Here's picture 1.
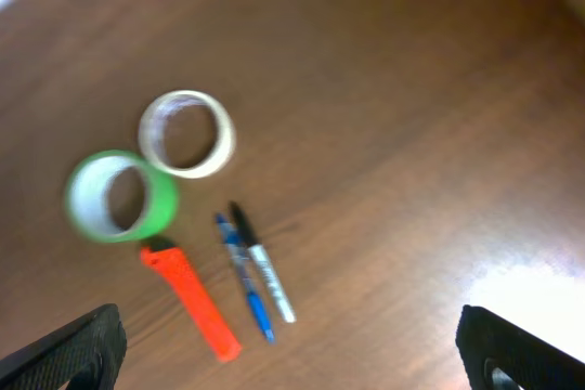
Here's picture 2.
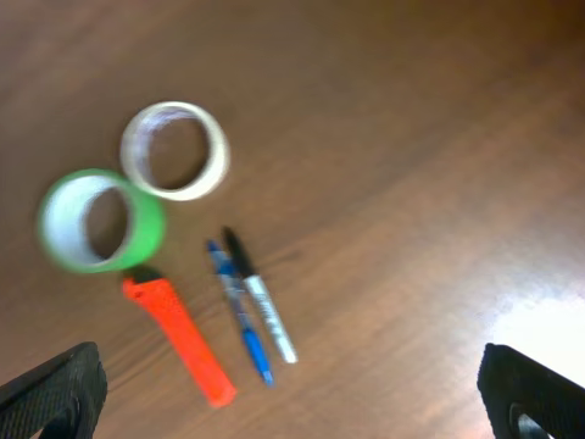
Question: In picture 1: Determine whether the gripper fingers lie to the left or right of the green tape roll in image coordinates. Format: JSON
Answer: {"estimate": "right"}

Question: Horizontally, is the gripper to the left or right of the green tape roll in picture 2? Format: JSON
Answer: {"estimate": "right"}

